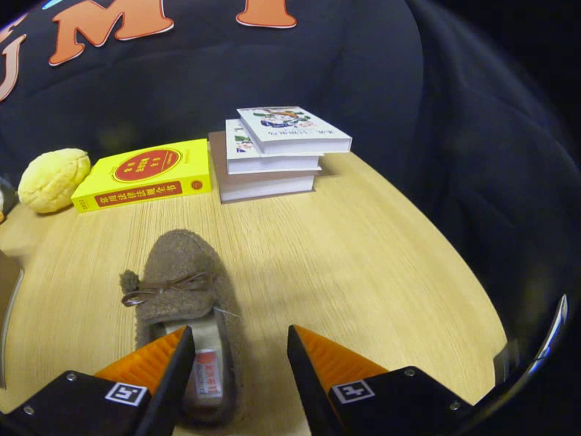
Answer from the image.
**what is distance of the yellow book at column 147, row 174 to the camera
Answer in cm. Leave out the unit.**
35.3

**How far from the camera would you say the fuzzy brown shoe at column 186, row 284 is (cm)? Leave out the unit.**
15.5

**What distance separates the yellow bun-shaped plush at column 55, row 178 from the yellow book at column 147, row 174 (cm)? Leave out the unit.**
18.3

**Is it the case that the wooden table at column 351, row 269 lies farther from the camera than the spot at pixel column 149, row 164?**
no

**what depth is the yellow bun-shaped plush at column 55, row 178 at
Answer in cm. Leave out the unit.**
25.8

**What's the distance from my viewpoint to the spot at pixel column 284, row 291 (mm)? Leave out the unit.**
235

